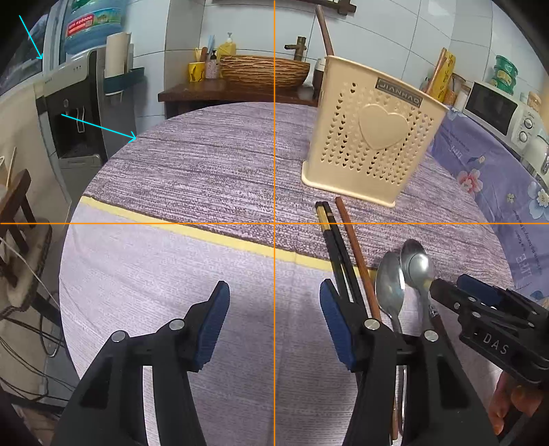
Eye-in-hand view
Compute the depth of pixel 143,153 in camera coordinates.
26cm.
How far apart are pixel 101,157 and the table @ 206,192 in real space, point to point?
72cm.
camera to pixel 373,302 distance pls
15cm.
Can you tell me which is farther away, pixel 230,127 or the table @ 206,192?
Pixel 230,127.
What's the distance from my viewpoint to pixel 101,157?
56cm.
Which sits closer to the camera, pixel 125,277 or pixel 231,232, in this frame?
Pixel 125,277.
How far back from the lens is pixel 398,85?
14cm.
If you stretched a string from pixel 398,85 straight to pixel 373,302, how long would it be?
20cm.
